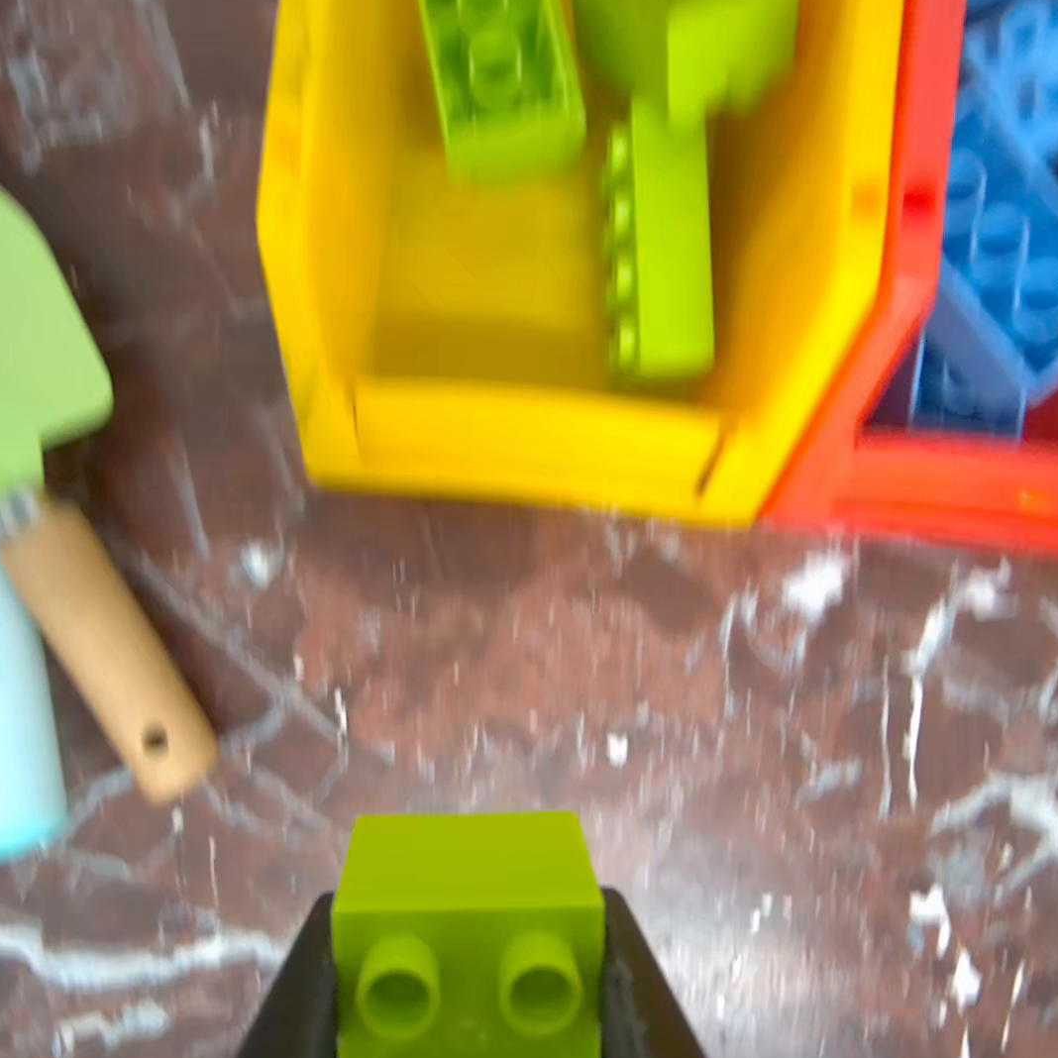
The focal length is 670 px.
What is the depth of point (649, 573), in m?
0.208
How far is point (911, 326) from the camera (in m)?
0.133
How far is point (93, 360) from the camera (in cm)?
18.8
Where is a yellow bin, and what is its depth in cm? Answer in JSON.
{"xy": [439, 286], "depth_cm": 20.6}
